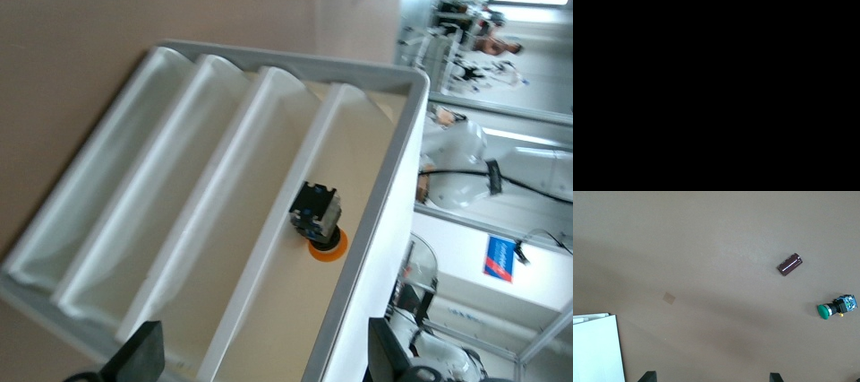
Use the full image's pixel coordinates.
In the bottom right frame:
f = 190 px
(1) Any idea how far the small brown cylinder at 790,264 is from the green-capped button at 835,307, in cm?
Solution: 14.9 cm
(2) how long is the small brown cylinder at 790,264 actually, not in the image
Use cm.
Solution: 5.6 cm
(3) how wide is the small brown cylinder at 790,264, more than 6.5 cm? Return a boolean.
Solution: false
